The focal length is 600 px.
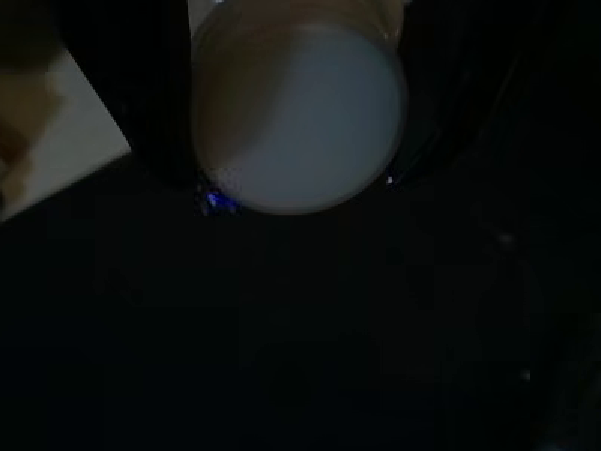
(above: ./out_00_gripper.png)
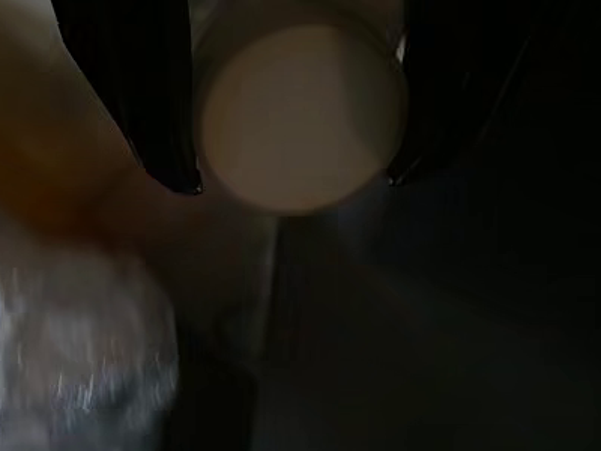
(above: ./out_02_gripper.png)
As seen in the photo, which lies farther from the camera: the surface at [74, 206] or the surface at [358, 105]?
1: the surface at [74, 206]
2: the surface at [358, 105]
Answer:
1
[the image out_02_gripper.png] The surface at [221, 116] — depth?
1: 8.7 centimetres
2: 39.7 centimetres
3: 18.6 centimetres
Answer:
1
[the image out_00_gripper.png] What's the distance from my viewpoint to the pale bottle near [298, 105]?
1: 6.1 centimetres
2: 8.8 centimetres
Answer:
2
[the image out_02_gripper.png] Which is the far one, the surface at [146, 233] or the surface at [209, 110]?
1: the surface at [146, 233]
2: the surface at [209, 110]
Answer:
1
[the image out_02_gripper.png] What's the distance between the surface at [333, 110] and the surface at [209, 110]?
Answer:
1.8 centimetres
